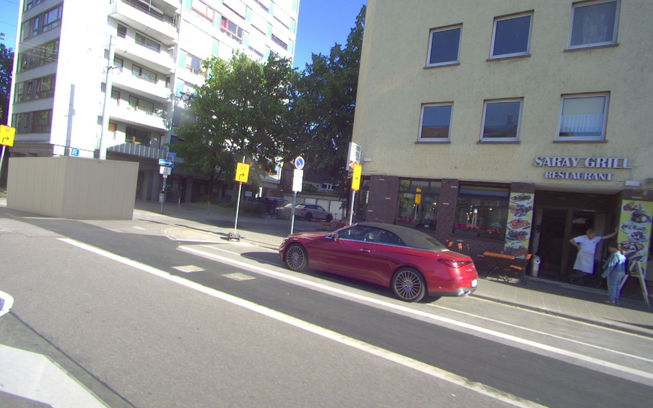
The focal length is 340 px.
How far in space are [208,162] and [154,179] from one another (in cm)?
1077

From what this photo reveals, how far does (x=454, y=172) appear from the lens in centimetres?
1179

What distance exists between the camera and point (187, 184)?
37.1 m

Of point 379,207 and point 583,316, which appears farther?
point 379,207

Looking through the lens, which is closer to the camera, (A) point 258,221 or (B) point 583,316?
(B) point 583,316

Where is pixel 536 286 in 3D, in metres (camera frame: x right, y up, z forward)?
(6.09, -2.06, 9.79)

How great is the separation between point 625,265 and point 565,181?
2.81 m

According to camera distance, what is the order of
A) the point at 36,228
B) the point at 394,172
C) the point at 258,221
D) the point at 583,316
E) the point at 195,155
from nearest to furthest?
1. the point at 583,316
2. the point at 36,228
3. the point at 394,172
4. the point at 258,221
5. the point at 195,155

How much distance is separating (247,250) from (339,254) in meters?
4.04

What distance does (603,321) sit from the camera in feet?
23.0

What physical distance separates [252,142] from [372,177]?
1676cm

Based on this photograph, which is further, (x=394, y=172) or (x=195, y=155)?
(x=195, y=155)

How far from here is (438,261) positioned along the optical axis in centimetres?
644

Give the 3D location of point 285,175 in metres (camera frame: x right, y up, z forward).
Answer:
(-7.81, 6.54, 61.55)

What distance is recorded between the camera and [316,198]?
45.7 m

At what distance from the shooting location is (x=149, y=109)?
1286 inches

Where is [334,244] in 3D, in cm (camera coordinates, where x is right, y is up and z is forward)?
(16, -70, 764)

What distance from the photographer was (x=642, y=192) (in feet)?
29.8

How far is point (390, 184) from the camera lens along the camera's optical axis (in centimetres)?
1303

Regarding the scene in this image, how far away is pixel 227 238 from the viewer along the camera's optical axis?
12625 millimetres

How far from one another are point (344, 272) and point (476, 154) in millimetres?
6926

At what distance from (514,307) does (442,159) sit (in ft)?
19.5

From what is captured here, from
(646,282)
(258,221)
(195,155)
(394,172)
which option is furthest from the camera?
(195,155)
